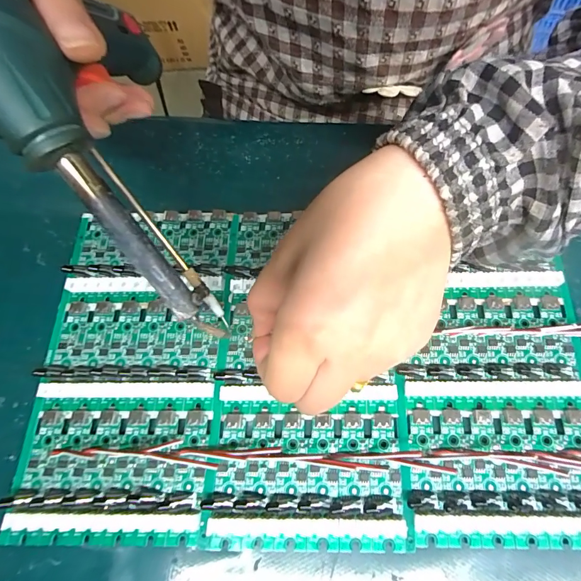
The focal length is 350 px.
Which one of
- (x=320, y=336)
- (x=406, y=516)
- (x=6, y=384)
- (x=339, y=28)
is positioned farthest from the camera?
(x=6, y=384)

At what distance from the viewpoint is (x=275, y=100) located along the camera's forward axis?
11.70 inches

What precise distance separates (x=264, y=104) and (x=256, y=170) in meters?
0.086

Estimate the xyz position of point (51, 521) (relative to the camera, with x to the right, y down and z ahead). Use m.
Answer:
(-0.117, 0.114, 0.182)

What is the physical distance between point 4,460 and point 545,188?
298 mm

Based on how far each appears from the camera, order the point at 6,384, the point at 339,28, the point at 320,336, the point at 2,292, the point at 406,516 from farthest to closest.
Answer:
the point at 2,292, the point at 6,384, the point at 339,28, the point at 406,516, the point at 320,336

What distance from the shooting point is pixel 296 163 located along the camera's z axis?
251 millimetres

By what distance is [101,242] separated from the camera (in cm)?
24.4

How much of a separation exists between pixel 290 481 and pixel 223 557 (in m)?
0.047

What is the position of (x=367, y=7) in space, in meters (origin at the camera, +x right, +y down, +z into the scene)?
(0.039, -0.140, 0.174)

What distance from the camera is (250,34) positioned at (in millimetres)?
268

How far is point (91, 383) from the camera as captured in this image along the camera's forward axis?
0.207 m

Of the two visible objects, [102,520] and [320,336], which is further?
[102,520]

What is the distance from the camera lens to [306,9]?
186 mm

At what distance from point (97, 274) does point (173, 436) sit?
0.113 m

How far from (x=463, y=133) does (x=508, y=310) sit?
0.372ft

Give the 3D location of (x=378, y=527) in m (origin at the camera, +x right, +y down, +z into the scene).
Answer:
(0.043, 0.114, 0.161)

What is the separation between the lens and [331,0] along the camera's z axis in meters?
0.178

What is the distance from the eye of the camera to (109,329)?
221 mm

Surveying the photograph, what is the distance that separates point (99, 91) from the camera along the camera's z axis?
187 millimetres

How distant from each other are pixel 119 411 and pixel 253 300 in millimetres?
100

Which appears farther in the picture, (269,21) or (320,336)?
(269,21)

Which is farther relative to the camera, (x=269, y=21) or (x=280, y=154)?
(x=280, y=154)
